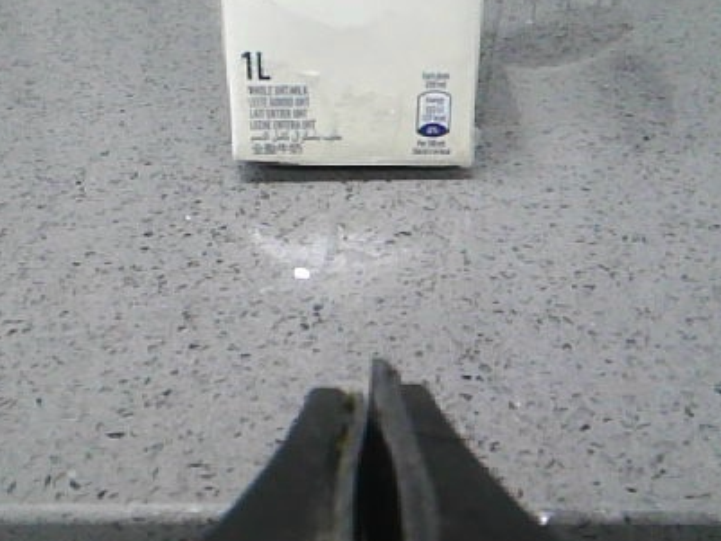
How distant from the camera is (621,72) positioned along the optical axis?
347 mm

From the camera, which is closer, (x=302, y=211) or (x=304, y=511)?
(x=304, y=511)

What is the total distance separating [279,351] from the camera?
0.685 ft

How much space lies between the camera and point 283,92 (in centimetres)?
25.7

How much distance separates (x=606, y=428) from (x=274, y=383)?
0.073 meters

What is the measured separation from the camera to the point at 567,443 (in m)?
0.184

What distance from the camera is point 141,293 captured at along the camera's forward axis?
22.7cm

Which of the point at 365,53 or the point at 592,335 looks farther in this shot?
the point at 365,53

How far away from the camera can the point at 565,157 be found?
28.8cm

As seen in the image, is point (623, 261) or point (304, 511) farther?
point (623, 261)

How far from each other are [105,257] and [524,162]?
5.30 inches

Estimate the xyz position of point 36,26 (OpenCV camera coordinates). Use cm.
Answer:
(-14.4, -10.9, 39.3)

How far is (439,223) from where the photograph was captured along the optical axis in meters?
0.255

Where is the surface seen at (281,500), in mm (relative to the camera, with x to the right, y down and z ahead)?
(-8, 22, 85)

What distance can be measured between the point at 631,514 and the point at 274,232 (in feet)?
0.410

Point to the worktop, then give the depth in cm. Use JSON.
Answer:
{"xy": [6, 301], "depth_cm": 22.6}

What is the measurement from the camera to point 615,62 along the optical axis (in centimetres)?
35.8

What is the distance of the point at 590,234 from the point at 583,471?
0.295ft
